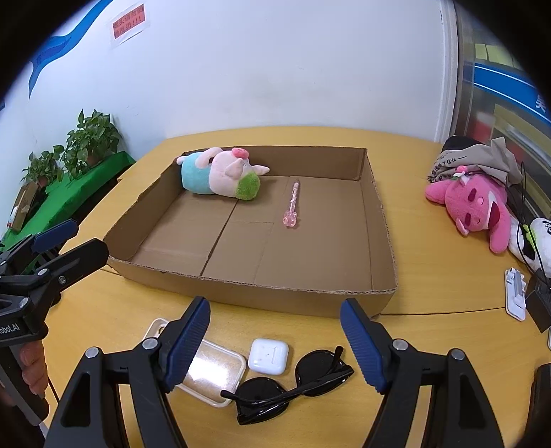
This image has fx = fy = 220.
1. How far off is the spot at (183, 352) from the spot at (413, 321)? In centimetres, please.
29.0 cm.
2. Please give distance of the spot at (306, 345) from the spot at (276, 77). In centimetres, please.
89.5 cm.
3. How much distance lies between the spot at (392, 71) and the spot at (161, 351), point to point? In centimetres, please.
99.5 cm.
